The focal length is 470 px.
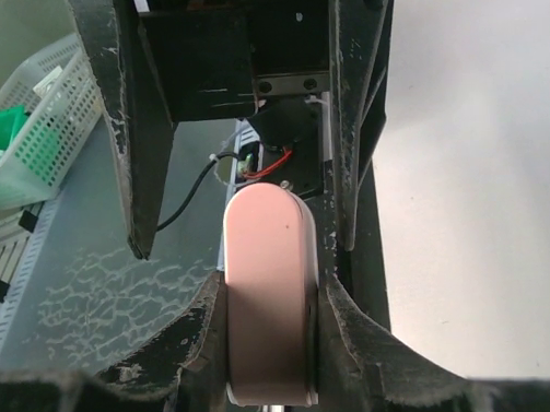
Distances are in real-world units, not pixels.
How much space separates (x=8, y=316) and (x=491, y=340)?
60.2 cm

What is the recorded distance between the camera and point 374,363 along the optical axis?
0.258 feet

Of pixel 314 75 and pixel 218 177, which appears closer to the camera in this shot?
pixel 314 75

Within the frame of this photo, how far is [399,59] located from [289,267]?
1.509 feet

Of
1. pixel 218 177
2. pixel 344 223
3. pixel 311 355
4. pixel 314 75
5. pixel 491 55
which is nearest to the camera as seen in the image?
pixel 311 355

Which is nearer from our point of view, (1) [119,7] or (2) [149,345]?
(2) [149,345]

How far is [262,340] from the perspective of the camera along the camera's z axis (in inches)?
4.85

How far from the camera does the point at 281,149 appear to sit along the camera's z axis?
51.1 centimetres

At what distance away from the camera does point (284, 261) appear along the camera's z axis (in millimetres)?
125

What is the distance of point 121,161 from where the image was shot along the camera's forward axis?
0.154m

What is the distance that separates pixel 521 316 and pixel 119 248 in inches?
17.82

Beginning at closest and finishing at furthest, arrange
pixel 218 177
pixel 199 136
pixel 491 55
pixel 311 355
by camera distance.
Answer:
1. pixel 311 355
2. pixel 491 55
3. pixel 218 177
4. pixel 199 136

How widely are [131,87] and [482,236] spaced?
0.948ft

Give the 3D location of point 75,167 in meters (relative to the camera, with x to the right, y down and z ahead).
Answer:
(-0.329, -0.063, 0.785)

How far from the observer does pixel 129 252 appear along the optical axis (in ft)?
1.862

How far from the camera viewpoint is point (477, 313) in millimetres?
320

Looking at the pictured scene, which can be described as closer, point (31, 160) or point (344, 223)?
point (344, 223)

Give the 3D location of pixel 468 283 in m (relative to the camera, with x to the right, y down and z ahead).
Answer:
(0.140, 0.056, 0.336)

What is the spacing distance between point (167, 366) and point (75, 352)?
1.624ft

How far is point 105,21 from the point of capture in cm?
15.3

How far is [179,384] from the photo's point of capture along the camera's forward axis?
67 mm

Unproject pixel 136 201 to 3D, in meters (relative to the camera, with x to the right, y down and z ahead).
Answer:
(-0.045, -0.001, 0.154)

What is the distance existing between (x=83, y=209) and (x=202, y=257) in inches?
11.43
